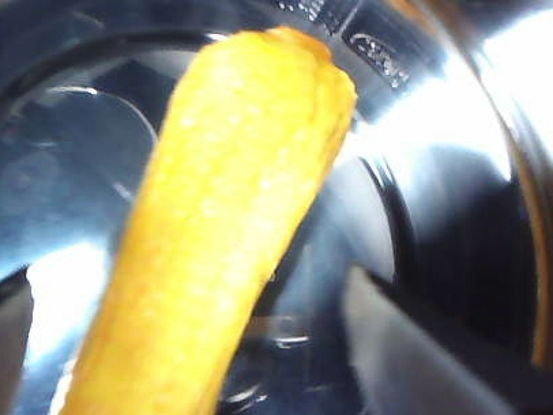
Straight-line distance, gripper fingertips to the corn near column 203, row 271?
Approx. 1.3 centimeters.

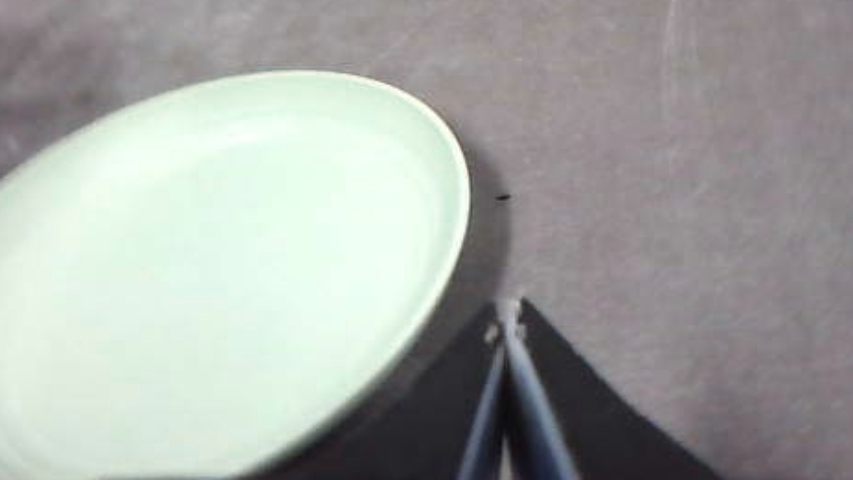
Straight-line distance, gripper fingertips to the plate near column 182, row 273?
Approx. 20.9 centimeters.

